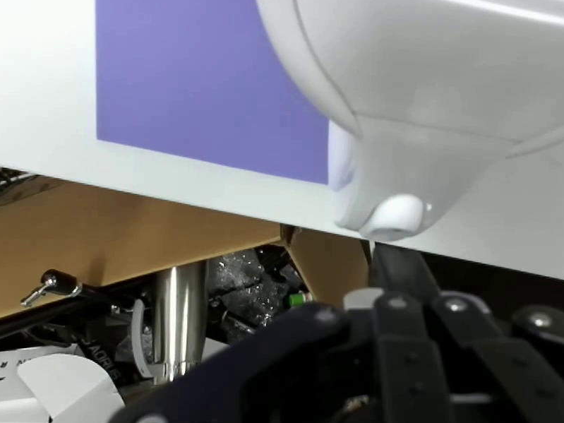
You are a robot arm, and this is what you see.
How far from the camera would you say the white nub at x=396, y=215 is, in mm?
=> Depth: 176 mm.
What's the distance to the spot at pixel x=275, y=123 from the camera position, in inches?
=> It's 13.9 in away.
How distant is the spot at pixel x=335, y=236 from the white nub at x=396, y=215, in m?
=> Close to 0.797 m.
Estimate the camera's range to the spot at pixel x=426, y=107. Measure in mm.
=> The camera is 144 mm from the spot at pixel x=426, y=107.
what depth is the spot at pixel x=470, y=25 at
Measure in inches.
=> It's roughly 5.0 in from the lens.
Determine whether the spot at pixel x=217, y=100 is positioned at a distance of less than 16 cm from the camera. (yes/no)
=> no
